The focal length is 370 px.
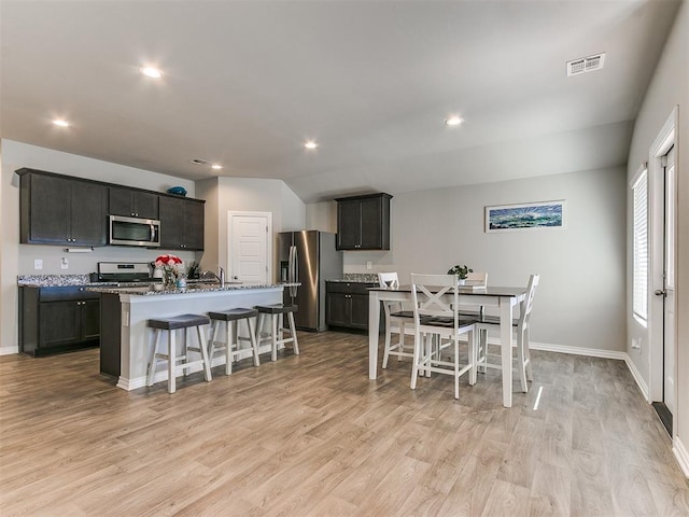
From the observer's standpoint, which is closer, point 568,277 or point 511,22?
point 511,22

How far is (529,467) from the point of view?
2.03 metres

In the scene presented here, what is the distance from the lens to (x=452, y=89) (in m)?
3.17

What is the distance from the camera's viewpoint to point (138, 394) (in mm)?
3148

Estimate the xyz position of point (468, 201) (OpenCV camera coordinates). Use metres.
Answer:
(1.89, -0.86, 5.57)

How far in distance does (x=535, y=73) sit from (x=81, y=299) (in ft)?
18.3

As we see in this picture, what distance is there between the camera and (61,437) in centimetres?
235

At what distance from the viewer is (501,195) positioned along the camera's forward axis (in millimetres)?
5312

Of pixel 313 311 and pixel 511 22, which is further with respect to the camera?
pixel 313 311

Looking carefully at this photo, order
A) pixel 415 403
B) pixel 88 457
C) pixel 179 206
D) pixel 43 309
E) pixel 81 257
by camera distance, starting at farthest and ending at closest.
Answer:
pixel 179 206
pixel 81 257
pixel 43 309
pixel 415 403
pixel 88 457

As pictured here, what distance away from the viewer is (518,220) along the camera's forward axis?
16.9 ft

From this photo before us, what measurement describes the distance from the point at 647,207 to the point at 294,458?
11.6 ft

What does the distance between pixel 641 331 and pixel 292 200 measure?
5442 mm

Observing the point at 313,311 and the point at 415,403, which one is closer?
the point at 415,403

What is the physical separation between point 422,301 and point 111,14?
3382mm

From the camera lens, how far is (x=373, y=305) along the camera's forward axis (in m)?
3.66

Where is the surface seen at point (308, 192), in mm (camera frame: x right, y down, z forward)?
(-668, -1226, 6789)

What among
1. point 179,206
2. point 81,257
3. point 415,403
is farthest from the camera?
point 179,206

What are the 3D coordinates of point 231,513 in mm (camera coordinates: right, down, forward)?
(-504, 1141, 1644)

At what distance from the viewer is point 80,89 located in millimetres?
3209

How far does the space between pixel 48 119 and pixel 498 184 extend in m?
5.56

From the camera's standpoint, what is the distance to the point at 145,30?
7.84 feet

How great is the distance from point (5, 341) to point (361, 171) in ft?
17.1
